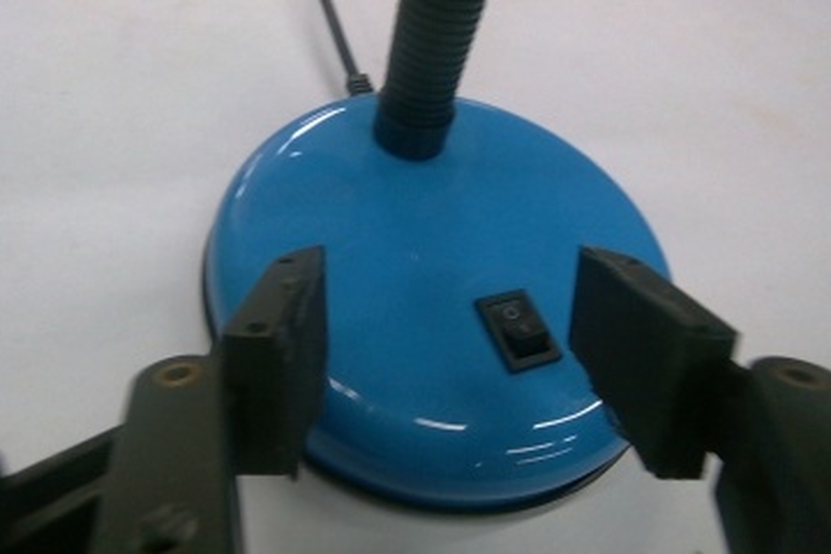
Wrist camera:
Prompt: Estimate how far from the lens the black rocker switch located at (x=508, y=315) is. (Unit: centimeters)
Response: 12.7 cm

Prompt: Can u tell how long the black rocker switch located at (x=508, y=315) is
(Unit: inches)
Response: 0.8 in

